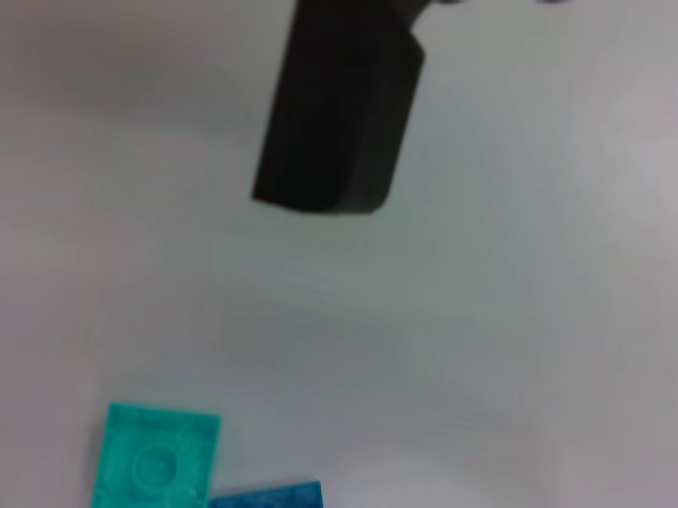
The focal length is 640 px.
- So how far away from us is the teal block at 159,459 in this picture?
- Looks like 18.3 cm.
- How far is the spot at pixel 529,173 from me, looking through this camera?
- Looks like 22.4 cm.
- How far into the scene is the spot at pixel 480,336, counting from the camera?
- It's 20.8 cm away.
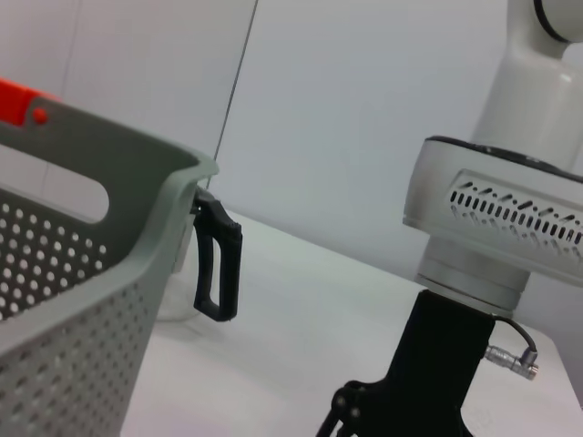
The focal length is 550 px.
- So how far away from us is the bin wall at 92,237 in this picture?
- Looks like 32.7 cm.
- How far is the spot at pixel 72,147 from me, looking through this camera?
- Looks like 32.4 cm.
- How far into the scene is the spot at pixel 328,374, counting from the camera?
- It's 50.6 cm away.
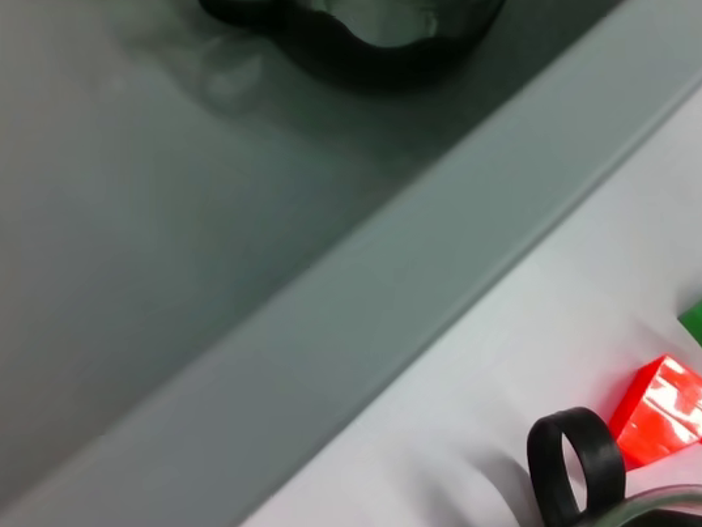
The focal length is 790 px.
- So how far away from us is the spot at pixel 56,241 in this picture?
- Looks like 22.1 cm.
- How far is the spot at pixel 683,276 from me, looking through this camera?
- Looks like 24.5 cm.
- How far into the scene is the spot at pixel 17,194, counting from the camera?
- It's 22.5 cm away.
